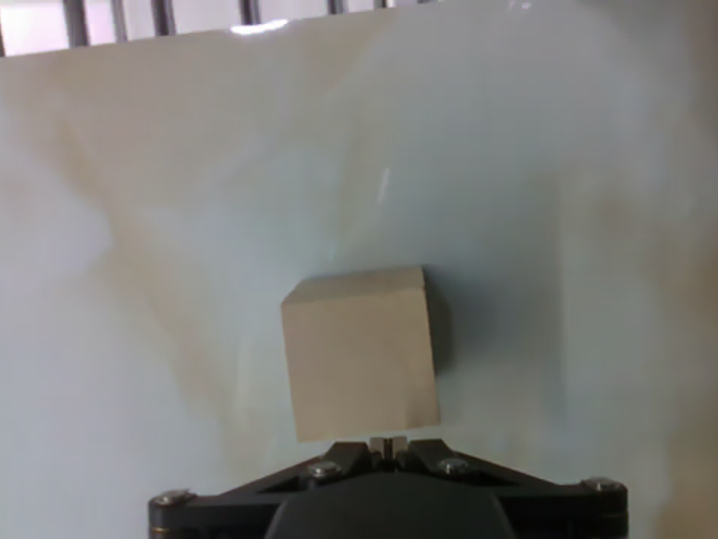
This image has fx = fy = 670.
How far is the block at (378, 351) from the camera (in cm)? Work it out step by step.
True size ≈ 5.8 cm
Endpoints: (287, 363), (429, 345)
Size in pixels = sqrt((429 - 287)^2 + (363 - 345)^2) = 143 px
Distance = focal length * true size / size in pixels = 670 * 5.8 / 143 = 27.2 cm
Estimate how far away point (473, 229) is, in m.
0.326
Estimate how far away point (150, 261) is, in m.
0.326
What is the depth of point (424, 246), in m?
0.327
